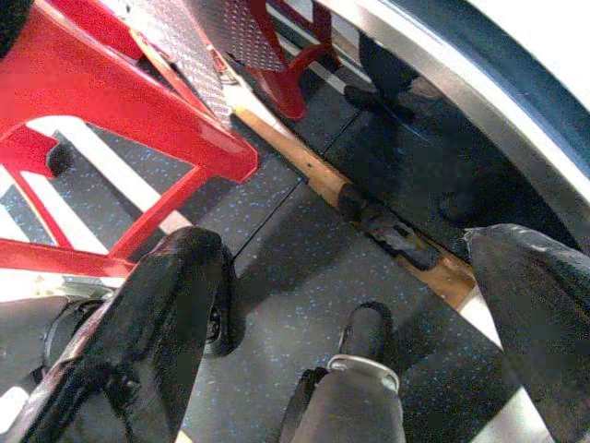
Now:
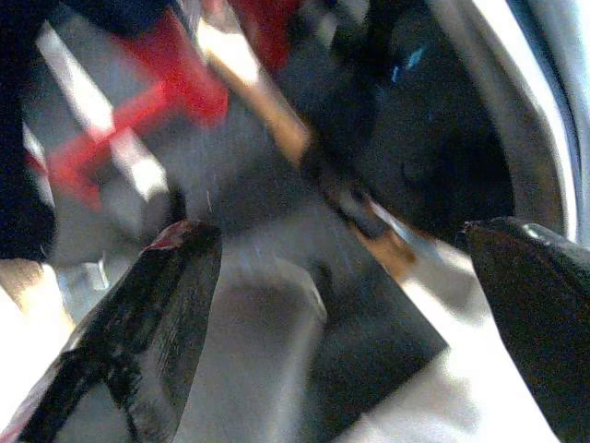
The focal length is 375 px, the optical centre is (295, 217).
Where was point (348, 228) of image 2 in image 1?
[398, 264]
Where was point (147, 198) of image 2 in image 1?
hidden
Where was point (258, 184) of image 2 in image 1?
[301, 236]
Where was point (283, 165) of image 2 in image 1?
[323, 212]
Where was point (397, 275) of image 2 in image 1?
[456, 303]
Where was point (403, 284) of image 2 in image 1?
[464, 309]
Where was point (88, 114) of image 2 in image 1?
[132, 197]
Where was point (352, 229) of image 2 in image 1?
[403, 264]
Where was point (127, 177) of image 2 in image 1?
hidden
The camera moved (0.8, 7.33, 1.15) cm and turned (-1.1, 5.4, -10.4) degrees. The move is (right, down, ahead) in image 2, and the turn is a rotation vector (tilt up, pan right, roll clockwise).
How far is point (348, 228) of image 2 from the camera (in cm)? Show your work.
Same point in image 1: (398, 264)
Lens distortion: small
Without the rotation = (398, 264) rotated by (1.1, -5.4, 10.4) degrees = (352, 270)
Disparity in y = 270 - 228 = 42 px
Pixels from centre = 270 - 217 = 53 px
Depth = (focal length * move down - pixels from centre * move ahead) / disparity = (375 * 7.33 - 53 * 1.15) / 42 = (2748.75 - 60.95) / 42 = 2687.8 / 42 = 64.0 cm
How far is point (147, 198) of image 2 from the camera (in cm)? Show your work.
Same point in image 1: hidden, so can't triangulate
Estimated depth ~ 66.0 cm
